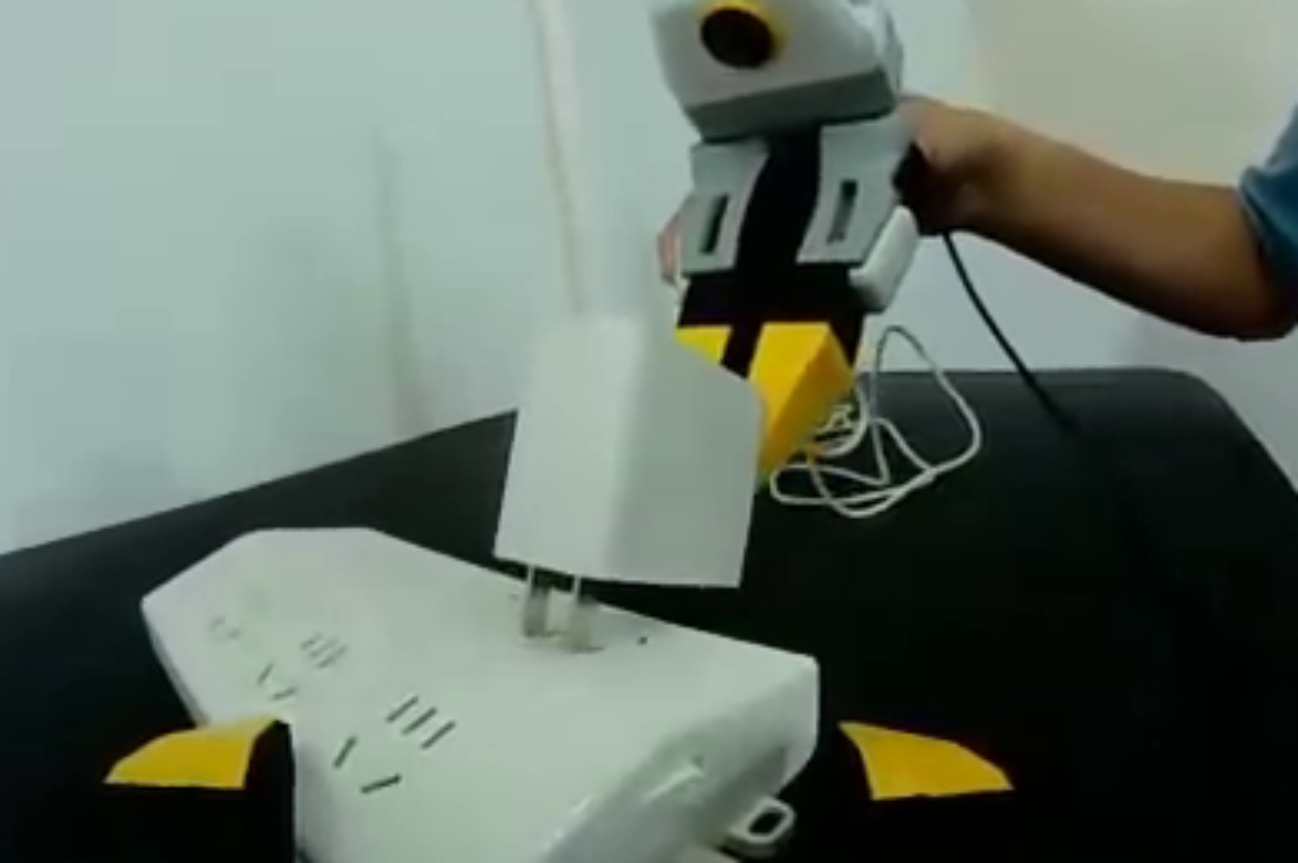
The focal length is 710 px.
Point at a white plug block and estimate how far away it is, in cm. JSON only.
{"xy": [632, 439], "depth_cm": 13.4}
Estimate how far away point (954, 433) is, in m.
0.387
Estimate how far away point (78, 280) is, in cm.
45.9
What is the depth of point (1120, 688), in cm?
12.0
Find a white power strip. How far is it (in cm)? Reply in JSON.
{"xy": [499, 788], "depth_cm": 9.8}
